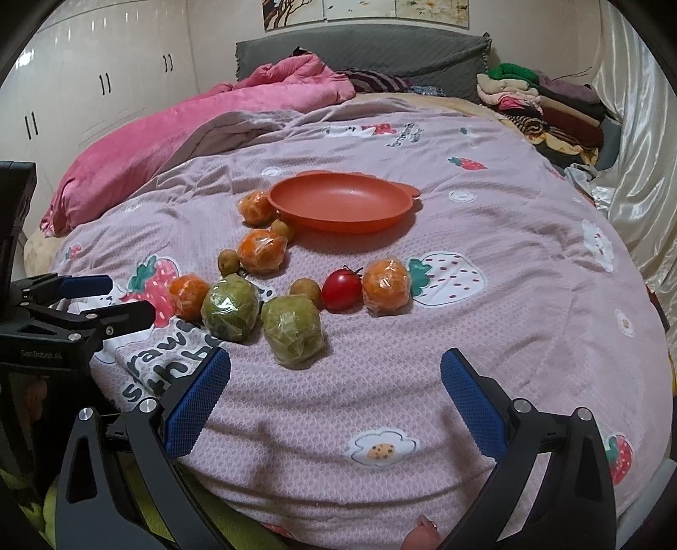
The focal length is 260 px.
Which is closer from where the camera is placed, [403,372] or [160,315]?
[403,372]

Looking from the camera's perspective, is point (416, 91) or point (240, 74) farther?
point (240, 74)

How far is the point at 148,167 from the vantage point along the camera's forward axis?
0.374m

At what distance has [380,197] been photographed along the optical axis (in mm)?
290

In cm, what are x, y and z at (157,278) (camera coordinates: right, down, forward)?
(-18.7, 0.0, 22.7)

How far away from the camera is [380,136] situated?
482mm

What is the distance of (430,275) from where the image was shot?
8.06 inches

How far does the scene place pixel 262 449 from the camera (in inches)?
4.70

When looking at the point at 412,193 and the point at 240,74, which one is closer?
the point at 412,193

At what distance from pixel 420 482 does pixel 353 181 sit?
316 mm

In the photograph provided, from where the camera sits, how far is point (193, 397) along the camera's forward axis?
0.072m

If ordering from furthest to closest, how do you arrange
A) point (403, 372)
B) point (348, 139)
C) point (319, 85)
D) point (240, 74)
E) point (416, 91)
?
point (240, 74) > point (416, 91) > point (319, 85) > point (348, 139) > point (403, 372)

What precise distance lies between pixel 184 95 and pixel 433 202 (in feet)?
9.743

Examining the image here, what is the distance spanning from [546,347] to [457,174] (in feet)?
0.909

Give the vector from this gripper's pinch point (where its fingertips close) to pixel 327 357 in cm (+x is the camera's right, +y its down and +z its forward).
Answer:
(-0.6, 1.3, 3.1)

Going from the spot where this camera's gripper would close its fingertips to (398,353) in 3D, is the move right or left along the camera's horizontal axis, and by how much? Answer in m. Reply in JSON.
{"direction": "right", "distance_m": 0.038}

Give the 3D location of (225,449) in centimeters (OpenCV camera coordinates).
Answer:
(-6.4, 10.0, 11.7)

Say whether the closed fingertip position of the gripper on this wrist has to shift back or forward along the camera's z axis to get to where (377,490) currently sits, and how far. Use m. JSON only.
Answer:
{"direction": "back", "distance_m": 0.026}

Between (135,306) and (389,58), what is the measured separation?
7.171ft

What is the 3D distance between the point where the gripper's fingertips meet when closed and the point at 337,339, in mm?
41

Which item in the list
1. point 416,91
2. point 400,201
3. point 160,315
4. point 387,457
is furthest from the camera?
point 416,91

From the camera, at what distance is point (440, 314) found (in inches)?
6.76

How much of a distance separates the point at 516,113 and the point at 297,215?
1.641 m

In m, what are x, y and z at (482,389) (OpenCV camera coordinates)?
(0.050, 0.037, 0.071)

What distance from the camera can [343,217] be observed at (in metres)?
0.274

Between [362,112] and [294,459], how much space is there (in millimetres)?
783

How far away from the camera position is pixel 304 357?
15.7 centimetres
